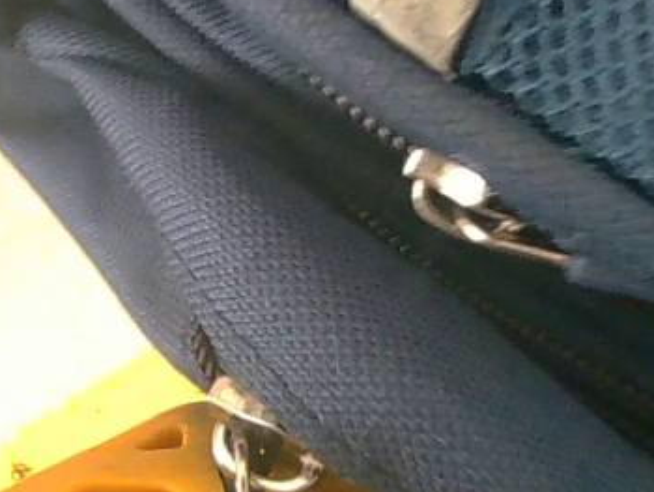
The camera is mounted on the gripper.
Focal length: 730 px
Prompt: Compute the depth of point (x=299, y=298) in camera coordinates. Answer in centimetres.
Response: It's roughly 6.5 centimetres from the lens.

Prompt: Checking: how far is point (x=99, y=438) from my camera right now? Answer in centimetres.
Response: It's about 27.6 centimetres away.

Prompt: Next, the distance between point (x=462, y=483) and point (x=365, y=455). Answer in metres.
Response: approx 0.008 metres

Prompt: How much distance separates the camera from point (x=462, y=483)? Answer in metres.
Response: Somewhere near 0.062 metres.

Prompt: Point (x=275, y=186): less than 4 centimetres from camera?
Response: no

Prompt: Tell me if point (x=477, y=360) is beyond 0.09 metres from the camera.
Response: no

